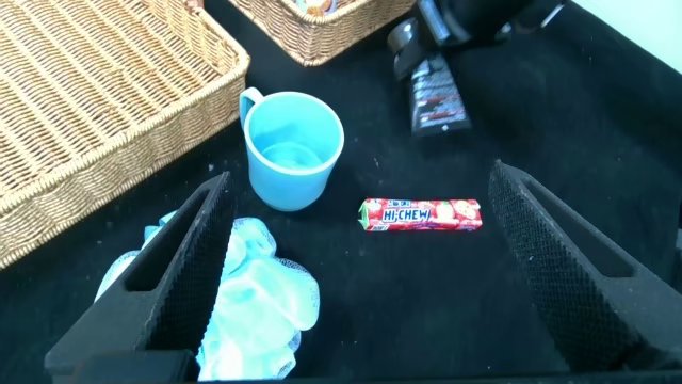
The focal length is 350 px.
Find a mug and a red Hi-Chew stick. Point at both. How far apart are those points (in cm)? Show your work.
Mug: pixel (292, 127), depth ≈ 31.9 cm
Red Hi-Chew stick: pixel (387, 214), depth ≈ 33.9 cm
Gap across the image ≈ 12.2 cm
Depth gap = 33.9 - 31.9 = 2.0 cm
Straight-line distance = √(gap across the image² + depth gap²) = √(12.2² + 2.0²) = 12.4 cm
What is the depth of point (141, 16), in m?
0.399
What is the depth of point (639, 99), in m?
0.531
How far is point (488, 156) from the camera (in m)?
0.423
